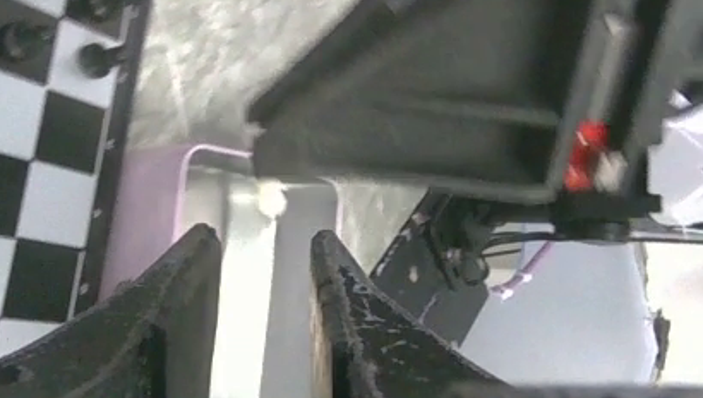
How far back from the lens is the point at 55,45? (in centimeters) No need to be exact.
30 centimeters

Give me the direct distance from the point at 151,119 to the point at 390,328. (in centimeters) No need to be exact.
30 centimeters

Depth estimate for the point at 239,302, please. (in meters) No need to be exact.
0.41 meters

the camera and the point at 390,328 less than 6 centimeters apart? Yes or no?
no

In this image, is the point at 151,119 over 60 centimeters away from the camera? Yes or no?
no

